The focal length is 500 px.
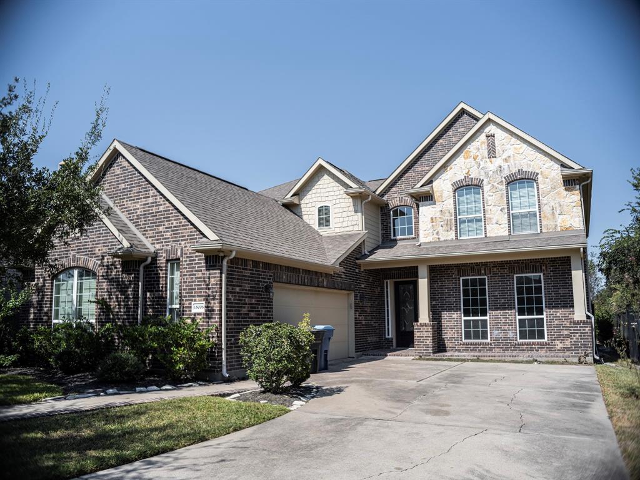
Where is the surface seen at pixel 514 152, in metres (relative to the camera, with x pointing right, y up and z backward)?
(6.69, 3.00, -17.19)

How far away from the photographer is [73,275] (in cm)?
1407

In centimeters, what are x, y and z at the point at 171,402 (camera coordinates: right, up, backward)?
(-261, -286, -880)

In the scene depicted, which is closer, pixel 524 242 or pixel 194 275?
pixel 194 275

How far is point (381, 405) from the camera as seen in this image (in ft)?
29.1

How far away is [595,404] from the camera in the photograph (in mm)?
8820

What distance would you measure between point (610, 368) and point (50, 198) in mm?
14411

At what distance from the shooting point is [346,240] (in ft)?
60.1

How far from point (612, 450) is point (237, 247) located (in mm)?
8319

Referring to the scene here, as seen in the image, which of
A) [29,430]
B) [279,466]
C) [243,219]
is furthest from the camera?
[243,219]

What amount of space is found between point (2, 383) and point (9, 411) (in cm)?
317

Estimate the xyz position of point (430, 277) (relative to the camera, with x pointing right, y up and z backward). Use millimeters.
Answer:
(4007, -1351, -18156)

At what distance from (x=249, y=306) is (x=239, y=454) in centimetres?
658

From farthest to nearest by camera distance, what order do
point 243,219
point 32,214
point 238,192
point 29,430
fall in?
point 238,192 → point 243,219 → point 32,214 → point 29,430

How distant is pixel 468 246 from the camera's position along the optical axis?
16859 millimetres

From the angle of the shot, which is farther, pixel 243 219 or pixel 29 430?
pixel 243 219

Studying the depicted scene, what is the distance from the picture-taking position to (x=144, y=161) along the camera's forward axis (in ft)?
47.2

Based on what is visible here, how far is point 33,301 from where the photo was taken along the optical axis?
47.9ft

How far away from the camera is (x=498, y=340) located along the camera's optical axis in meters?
16.8

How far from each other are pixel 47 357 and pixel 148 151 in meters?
6.66

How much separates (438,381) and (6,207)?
9.76 m

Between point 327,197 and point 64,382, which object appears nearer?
point 64,382

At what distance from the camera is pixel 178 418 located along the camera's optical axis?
7.72 meters
